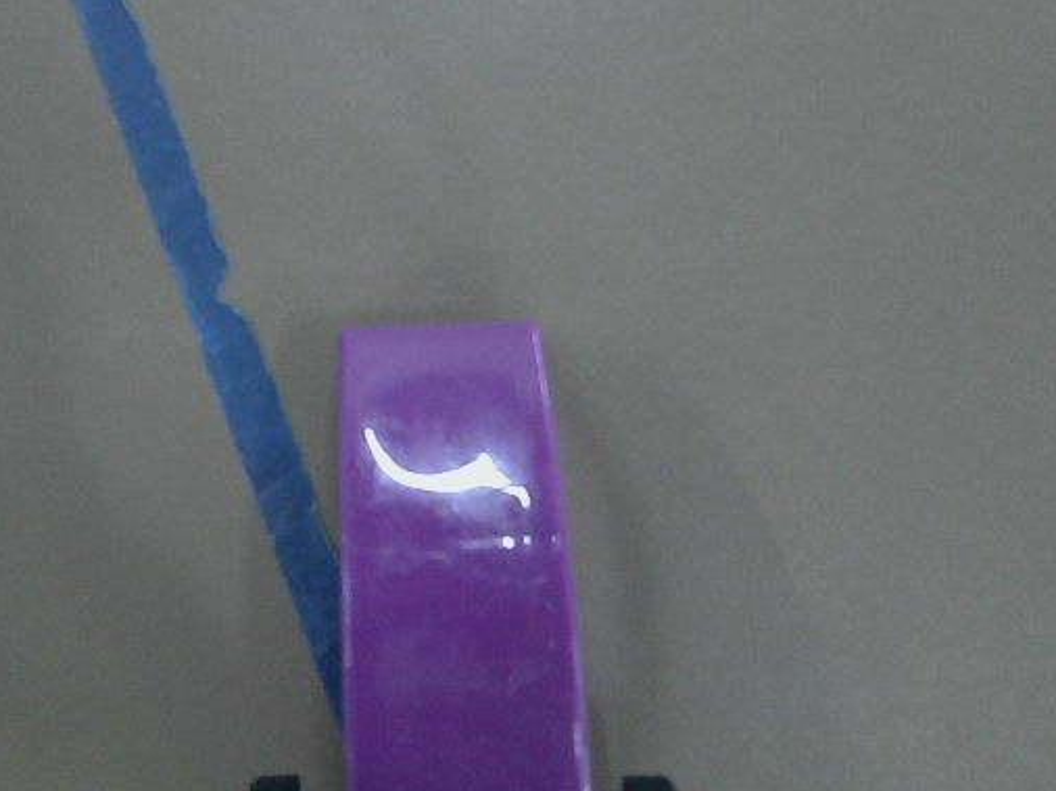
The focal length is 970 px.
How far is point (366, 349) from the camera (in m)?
0.149
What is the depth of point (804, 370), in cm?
16.4
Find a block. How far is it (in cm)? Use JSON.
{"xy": [456, 566], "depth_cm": 13.8}
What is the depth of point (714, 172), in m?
0.168
